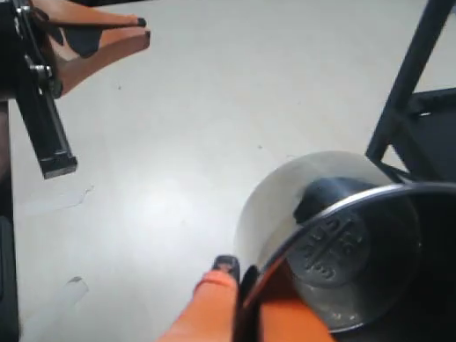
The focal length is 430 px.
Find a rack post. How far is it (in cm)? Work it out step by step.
Pixel: (417, 75)
Endpoints: (402, 63), (422, 72)
Size in the image = √((422 − 402)² + (72 − 63)²) = 22 px
Physical size ≈ 1.3 cm
Depth = focal length × physical size / size in the image = 430 × 1.3 / 22 = 25.4 cm
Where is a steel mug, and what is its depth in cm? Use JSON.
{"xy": [356, 242], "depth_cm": 15.2}
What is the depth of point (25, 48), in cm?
25.4
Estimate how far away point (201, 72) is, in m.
0.597
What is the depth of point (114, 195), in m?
0.454
